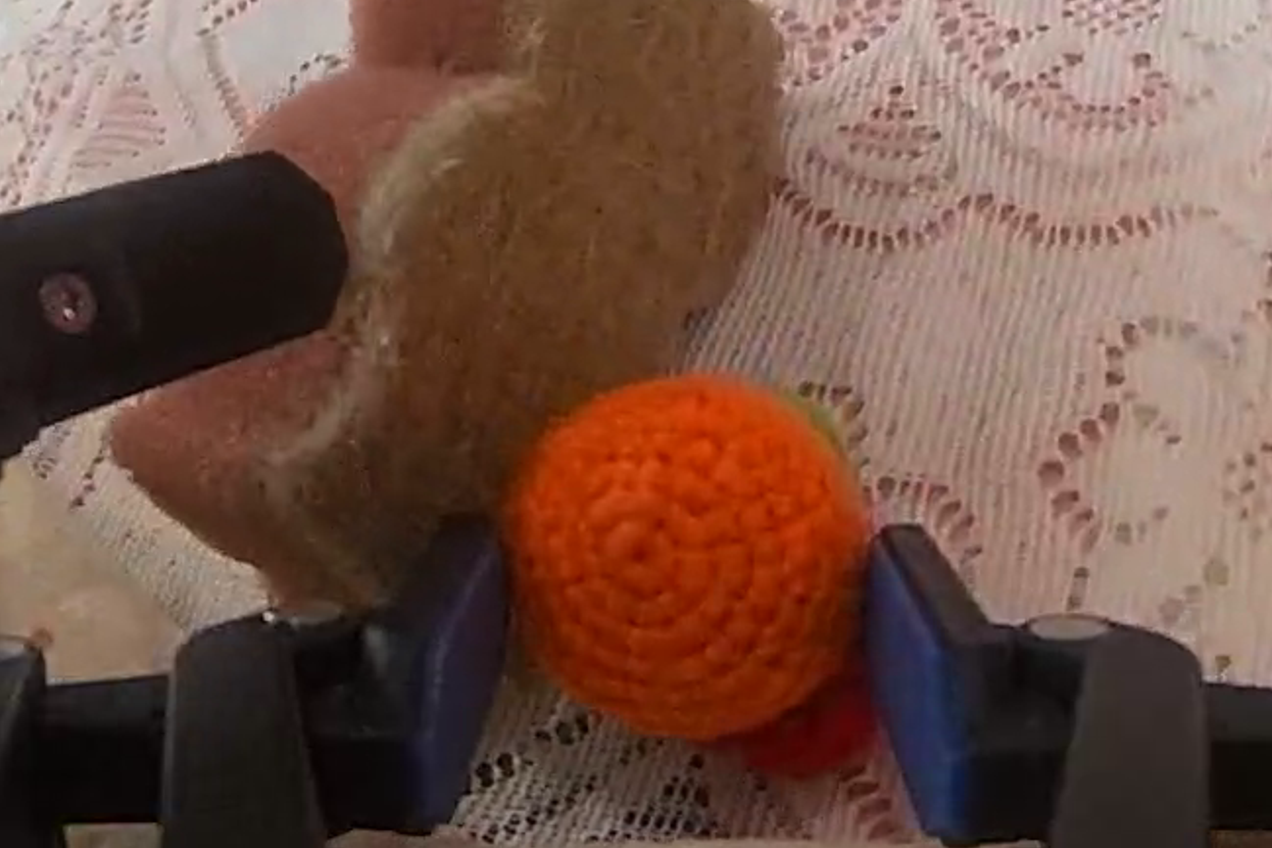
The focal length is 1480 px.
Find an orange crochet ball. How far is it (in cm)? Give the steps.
Location: (686, 557)
Edge pixels: (687, 744), (691, 372)
Span in pixels = √((691 − 687)² + (744 − 372)²) = 372 px
Real span ≈ 3.3 cm
Depth = focal length × real span / span in pixels = 1480 × 3.3 / 372 = 13.1 cm
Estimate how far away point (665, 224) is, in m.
0.197
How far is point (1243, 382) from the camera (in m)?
0.186
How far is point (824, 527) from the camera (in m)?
0.124
